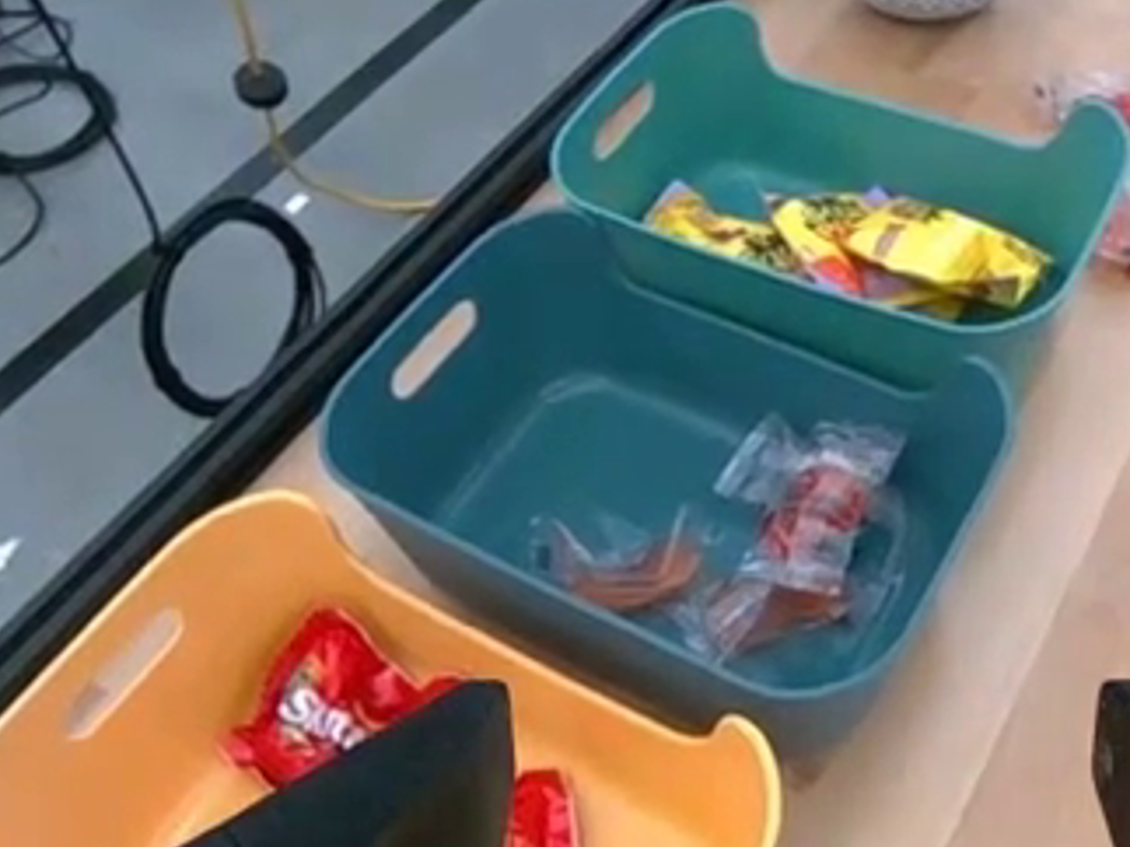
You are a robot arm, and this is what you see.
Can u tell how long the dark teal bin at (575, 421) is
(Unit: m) 0.212 meters
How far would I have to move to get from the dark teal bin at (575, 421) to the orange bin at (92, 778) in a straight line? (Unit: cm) 21.4 centimeters
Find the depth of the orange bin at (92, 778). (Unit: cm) 34.0 centimeters
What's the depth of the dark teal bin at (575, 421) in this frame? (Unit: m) 0.459 meters
